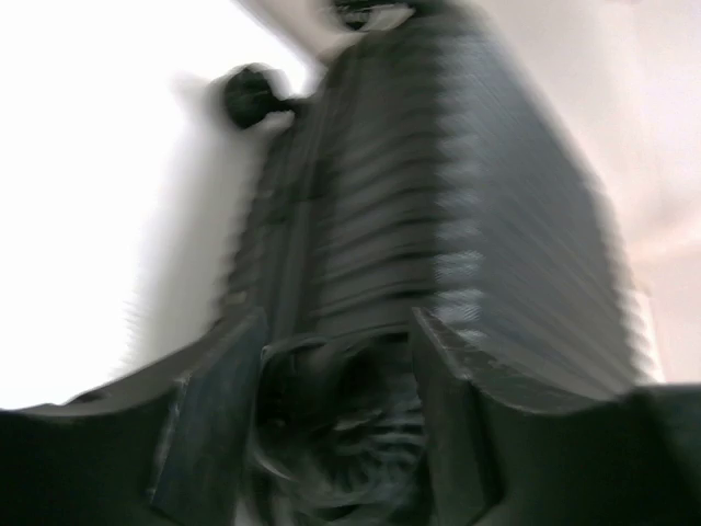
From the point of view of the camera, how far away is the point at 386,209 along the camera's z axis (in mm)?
227

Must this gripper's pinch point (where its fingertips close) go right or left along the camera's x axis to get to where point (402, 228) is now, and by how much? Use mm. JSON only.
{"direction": "right", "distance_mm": 30}

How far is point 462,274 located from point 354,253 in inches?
2.23

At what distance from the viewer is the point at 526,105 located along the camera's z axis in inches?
13.03

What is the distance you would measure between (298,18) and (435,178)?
42.8 cm

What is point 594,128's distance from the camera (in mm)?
670

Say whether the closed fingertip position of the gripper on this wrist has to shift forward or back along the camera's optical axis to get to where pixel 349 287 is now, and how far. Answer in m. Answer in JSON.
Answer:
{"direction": "forward", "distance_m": 0.065}

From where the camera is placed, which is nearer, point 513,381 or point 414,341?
point 513,381

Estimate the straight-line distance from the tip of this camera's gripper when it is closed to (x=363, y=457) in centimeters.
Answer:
6.3

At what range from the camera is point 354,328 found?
0.199 m

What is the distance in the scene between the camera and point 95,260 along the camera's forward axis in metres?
0.300

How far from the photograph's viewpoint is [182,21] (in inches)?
17.16

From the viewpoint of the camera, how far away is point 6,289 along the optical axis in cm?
25.7

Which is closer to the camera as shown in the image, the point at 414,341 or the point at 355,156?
the point at 414,341

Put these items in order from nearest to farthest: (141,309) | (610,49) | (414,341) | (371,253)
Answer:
(414,341), (371,253), (141,309), (610,49)

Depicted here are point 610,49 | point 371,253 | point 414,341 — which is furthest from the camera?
point 610,49

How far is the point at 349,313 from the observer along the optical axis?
206 mm

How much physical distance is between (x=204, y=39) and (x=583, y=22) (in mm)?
466

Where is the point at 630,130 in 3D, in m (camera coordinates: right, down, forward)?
(0.437, -0.218, 0.671)

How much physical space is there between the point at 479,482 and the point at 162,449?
0.173ft

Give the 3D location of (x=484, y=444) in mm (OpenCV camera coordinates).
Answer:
(20, 28, 67)

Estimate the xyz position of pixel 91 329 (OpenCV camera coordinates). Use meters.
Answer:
(-0.177, 0.041, 0.283)

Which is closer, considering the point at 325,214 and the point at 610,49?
the point at 325,214

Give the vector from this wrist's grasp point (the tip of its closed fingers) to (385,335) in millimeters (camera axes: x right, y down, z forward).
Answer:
(19, 13, 37)

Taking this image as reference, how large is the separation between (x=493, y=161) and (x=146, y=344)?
0.268m

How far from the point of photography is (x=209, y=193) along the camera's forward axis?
389mm

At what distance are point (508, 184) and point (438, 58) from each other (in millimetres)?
93
